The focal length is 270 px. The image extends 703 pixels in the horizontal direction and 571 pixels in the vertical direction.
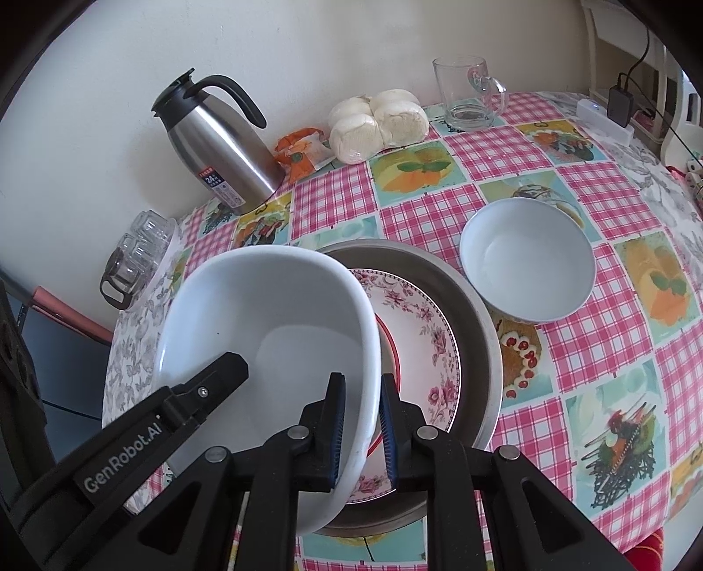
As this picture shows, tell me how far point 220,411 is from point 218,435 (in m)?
0.014

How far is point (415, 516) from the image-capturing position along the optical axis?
12.1 centimetres

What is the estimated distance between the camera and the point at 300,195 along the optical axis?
385 mm

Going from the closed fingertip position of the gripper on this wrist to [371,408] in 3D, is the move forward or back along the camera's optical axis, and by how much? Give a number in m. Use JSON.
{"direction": "back", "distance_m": 0.046}

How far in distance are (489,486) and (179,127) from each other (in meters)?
0.491

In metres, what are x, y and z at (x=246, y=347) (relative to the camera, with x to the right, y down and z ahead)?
(-0.063, 0.021, 0.146)

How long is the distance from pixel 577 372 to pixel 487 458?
174 millimetres

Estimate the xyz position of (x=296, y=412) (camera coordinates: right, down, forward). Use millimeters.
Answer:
(-32, 56, 137)

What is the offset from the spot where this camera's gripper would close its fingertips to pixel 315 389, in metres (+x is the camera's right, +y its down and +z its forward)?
(-0.023, 0.006, 0.009)

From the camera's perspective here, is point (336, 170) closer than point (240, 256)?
No

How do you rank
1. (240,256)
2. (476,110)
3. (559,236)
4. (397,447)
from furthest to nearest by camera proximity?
1. (476,110)
2. (559,236)
3. (240,256)
4. (397,447)

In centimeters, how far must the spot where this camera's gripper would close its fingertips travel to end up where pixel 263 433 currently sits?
6.3

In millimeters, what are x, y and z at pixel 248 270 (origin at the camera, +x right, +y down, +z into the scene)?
(-50, -18, 119)

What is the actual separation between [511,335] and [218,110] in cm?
47.8

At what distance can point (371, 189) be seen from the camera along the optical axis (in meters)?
0.329

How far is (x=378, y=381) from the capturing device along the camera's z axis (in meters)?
0.088

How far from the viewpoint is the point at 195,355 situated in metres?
0.123

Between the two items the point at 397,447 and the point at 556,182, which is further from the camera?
the point at 556,182

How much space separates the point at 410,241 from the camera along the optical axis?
10.92 inches

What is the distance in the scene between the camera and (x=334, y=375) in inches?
4.48

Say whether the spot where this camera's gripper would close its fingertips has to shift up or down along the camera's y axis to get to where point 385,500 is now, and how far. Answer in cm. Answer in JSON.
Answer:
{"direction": "down", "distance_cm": 8.0}

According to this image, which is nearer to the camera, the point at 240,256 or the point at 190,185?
the point at 240,256

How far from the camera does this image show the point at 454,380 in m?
0.155

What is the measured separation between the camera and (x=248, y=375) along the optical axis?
0.456ft

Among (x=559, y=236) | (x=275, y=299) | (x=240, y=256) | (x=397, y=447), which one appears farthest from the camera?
(x=559, y=236)

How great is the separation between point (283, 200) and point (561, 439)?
0.470m

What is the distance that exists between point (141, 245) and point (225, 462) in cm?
61.5
